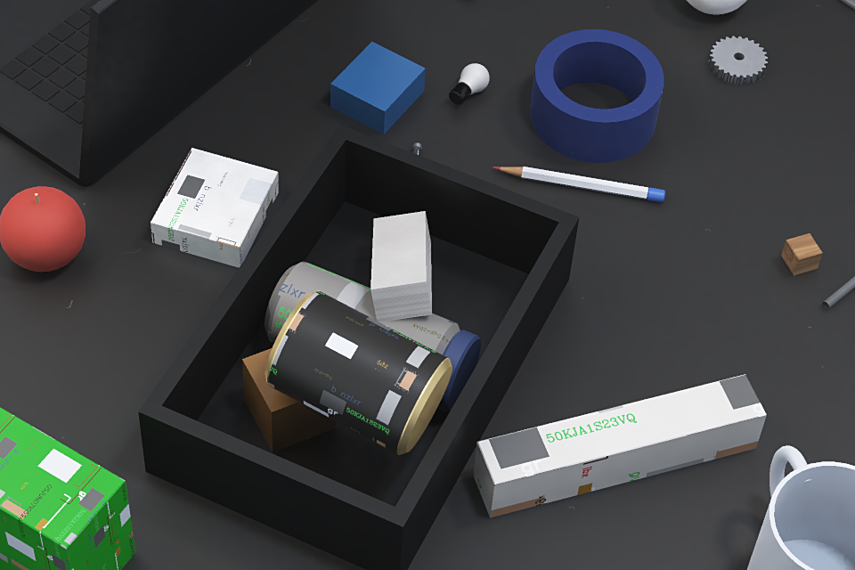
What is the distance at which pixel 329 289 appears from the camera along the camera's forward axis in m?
1.415

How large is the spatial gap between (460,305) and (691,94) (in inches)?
11.99

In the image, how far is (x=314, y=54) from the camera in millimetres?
1655

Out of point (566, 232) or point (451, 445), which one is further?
point (566, 232)

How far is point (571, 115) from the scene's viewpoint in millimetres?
1559

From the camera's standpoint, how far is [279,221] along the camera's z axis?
1443 millimetres

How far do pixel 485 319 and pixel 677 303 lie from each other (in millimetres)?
150

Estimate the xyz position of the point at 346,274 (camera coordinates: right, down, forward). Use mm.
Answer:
(-63, -8, 1506)

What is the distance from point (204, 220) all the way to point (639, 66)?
0.381 metres

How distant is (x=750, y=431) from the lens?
1404 millimetres

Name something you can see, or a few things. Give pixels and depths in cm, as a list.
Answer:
- pencil (585, 183): 156.8 cm

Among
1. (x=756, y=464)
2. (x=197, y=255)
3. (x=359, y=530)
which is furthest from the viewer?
(x=197, y=255)

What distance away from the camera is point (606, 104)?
5.364ft

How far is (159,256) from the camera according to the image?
1513mm

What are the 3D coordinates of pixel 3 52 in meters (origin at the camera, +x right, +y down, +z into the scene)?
(-0.351, -0.192, 1.623)

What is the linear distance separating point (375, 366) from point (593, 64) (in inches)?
17.26

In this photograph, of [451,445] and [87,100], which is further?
[87,100]

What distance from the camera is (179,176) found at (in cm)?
153.0
